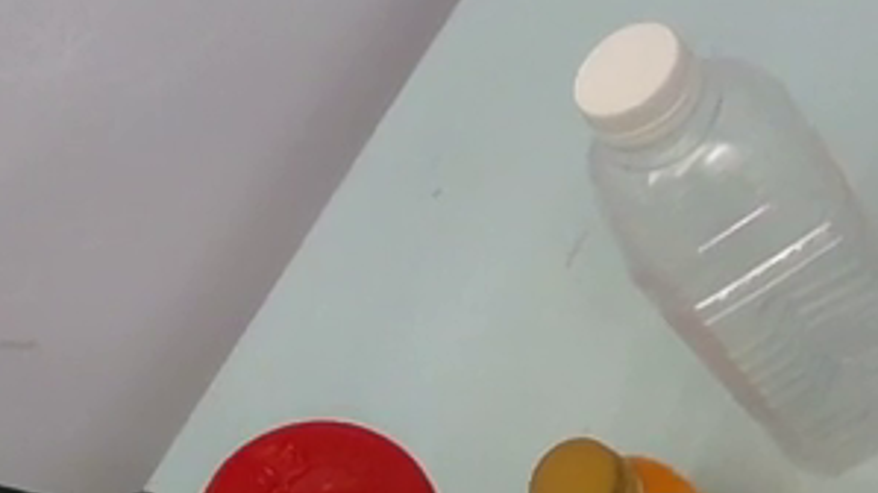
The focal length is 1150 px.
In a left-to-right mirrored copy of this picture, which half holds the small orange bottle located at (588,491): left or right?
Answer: left
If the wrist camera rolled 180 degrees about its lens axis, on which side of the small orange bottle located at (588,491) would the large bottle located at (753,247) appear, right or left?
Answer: left
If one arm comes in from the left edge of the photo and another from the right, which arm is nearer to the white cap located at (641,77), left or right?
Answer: right
